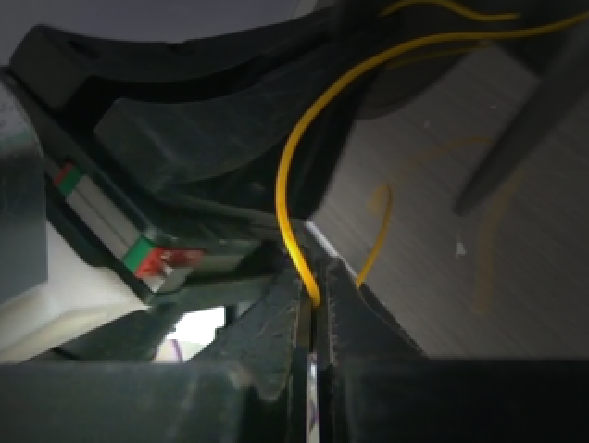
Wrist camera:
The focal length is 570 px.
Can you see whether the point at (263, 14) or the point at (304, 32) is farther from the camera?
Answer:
The point at (263, 14)
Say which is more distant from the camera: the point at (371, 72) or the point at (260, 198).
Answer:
The point at (371, 72)
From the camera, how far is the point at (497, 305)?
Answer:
About 47.3 centimeters
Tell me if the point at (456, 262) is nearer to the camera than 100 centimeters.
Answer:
Yes
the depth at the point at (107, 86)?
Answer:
About 13.1 centimeters
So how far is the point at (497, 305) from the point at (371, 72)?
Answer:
About 34.1 centimeters
